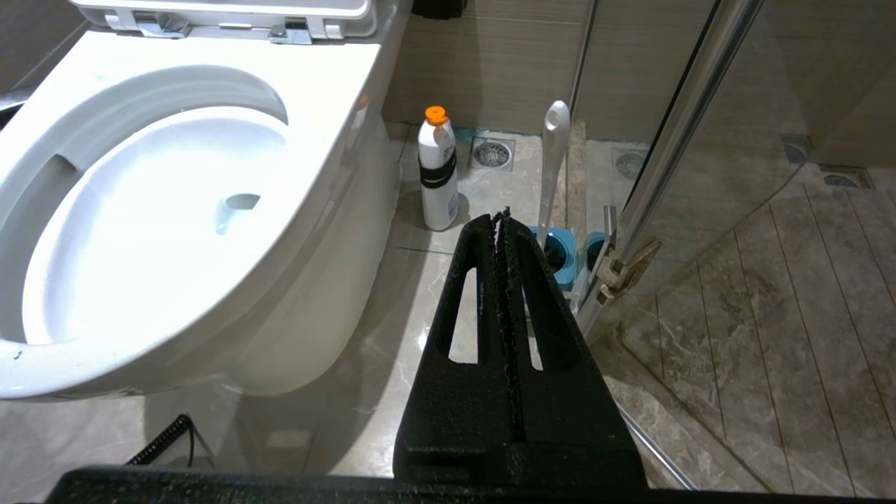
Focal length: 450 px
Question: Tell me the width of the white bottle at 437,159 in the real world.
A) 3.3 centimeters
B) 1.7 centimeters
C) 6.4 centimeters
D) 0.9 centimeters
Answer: C

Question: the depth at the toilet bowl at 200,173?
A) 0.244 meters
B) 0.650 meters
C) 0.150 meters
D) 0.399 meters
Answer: B

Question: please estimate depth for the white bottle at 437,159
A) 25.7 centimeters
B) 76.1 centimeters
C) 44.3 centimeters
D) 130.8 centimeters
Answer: B

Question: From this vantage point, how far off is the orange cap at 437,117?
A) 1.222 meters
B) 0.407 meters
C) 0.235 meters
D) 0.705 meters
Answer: D

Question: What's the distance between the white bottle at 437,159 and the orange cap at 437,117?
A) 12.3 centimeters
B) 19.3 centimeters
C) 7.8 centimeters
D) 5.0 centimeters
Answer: C

